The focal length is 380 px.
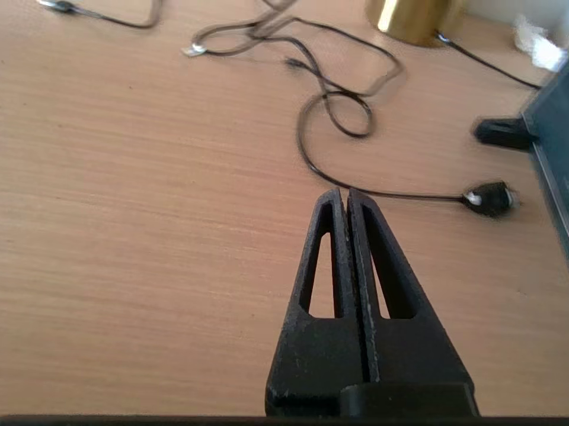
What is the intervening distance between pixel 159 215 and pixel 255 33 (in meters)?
0.26

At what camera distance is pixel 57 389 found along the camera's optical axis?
0.710 feet

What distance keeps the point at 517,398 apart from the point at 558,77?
30.9 cm

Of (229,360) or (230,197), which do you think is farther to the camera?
(230,197)

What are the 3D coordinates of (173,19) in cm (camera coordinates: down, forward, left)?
(-21.6, 43.4, 12.2)

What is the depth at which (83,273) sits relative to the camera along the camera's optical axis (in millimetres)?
256

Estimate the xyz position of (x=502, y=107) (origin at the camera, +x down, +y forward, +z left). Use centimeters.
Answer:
(-12.4, 42.9, -25.5)

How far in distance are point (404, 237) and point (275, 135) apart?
0.15 meters

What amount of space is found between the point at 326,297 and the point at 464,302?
108 millimetres

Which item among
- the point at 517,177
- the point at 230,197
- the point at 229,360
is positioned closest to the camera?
the point at 229,360

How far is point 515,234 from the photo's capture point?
323 mm

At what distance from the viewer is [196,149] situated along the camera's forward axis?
12.89 inches

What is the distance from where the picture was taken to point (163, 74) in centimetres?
37.9

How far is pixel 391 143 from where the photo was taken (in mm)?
366

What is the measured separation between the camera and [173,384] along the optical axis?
8.80 inches

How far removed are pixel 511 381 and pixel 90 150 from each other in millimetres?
355

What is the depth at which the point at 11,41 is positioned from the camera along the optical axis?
37.8 cm

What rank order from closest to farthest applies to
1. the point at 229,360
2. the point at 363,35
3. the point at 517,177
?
the point at 229,360 < the point at 517,177 < the point at 363,35

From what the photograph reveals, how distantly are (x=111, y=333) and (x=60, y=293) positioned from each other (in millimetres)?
43

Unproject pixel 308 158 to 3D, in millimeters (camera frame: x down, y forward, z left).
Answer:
(-47, 334, -21)

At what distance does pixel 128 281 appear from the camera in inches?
10.07

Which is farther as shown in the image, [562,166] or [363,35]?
[363,35]

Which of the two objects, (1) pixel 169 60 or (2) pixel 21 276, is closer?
(2) pixel 21 276
